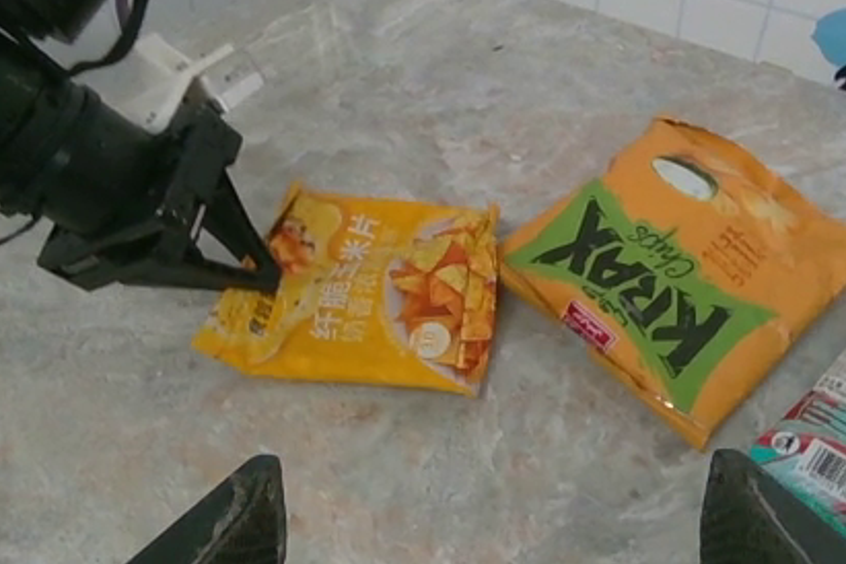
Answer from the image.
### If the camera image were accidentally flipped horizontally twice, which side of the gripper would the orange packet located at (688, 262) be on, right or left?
right

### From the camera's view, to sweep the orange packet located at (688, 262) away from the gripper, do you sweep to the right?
yes

